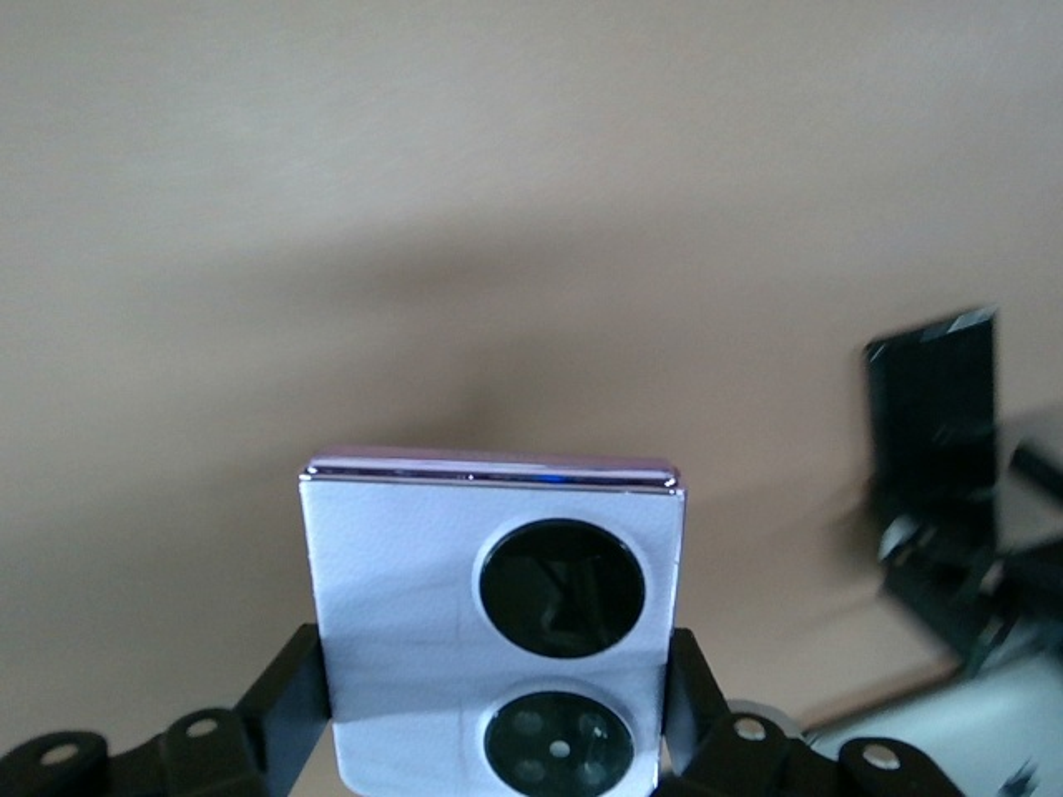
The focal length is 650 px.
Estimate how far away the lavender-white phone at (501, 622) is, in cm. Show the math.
Actual size ≈ 7.3 cm
Opposite edges: (318, 622), (671, 622)
Size in the image = 671 - 318 = 353 px
Depth = focal length · actual size / size in the image = 650 · 7.3 / 353 = 13.4 cm
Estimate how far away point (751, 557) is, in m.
0.368
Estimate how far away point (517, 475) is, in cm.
12.1
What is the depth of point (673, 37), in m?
0.273
